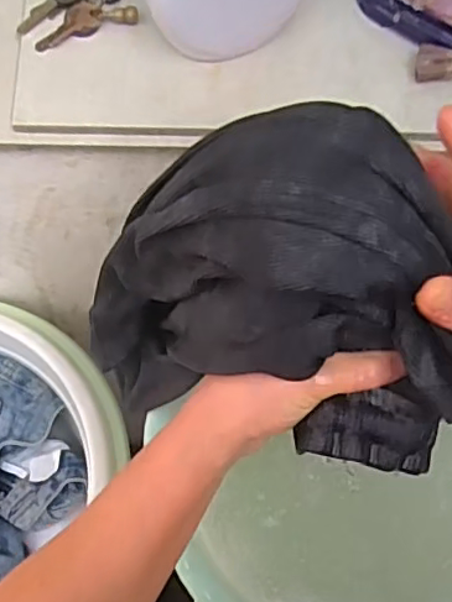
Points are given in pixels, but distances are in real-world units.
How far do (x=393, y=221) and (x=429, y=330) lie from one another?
0.180ft

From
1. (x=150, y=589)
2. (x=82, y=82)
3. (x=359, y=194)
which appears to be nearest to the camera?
(x=359, y=194)

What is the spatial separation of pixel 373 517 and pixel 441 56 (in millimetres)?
371

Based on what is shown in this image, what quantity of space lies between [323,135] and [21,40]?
34.7 centimetres

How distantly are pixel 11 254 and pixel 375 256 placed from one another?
48.8 cm

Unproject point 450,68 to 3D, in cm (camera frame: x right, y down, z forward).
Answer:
(16.9, -17.5, 55.1)

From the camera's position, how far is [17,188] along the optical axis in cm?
60.5

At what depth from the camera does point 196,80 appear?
551 millimetres

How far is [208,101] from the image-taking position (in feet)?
1.791

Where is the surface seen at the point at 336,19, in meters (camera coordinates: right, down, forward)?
(0.087, -0.223, 0.578)

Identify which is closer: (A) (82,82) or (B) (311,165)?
(B) (311,165)

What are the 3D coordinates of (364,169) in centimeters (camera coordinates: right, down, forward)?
(6.0, -5.6, 30.8)

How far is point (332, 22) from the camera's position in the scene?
0.577 metres

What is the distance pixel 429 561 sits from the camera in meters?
0.564

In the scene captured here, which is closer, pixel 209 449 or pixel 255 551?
pixel 209 449

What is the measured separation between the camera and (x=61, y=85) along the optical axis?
0.548 m

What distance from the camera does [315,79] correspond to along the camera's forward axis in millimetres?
558

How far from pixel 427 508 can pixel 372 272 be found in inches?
14.02

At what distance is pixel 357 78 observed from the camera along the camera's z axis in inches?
22.00

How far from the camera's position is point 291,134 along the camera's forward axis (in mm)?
320

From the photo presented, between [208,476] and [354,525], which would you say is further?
[354,525]

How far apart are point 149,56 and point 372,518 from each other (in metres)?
0.419

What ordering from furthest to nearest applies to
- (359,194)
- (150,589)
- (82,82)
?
(82,82) → (150,589) → (359,194)
